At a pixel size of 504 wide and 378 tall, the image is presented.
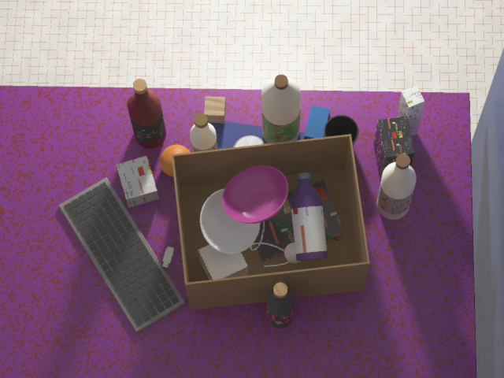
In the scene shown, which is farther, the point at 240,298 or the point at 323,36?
the point at 323,36

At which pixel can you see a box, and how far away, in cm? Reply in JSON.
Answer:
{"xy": [411, 108], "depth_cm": 344.6}

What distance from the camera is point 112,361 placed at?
3472 mm

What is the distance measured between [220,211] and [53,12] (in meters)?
1.299

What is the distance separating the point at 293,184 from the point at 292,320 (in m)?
0.325

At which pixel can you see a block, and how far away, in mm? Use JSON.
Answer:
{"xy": [316, 122], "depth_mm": 3625}

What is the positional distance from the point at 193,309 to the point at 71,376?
31.3 cm

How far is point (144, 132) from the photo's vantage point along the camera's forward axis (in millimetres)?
3535

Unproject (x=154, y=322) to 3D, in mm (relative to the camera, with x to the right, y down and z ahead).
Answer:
(-221, 304, 3497)

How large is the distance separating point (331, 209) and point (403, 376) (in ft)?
1.373

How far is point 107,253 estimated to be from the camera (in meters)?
3.536

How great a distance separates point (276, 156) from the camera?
3472 millimetres

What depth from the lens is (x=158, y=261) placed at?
3.532 metres

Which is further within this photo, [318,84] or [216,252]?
[318,84]

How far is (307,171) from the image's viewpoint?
11.789ft

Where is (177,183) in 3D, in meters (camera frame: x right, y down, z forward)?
(-0.168, -0.013, 3.477)

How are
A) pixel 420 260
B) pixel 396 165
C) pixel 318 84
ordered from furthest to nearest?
pixel 318 84, pixel 420 260, pixel 396 165

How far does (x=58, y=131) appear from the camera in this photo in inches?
143.82

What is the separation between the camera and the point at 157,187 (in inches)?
141.87
